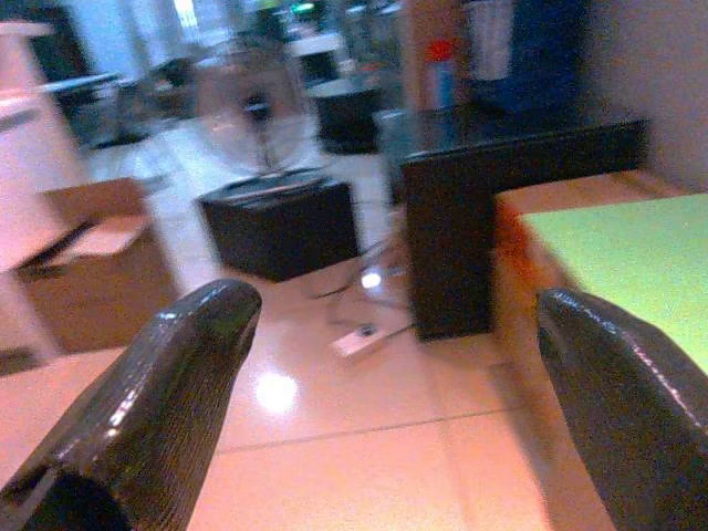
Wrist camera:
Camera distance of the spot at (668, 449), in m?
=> About 0.06 metres
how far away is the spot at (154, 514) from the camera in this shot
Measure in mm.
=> About 63 millimetres
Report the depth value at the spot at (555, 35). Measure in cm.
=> About 92 centimetres
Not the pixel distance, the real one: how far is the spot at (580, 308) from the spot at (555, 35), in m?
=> About 1.04 metres
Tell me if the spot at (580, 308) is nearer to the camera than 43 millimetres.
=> No
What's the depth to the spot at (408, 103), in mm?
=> About 1150 millimetres
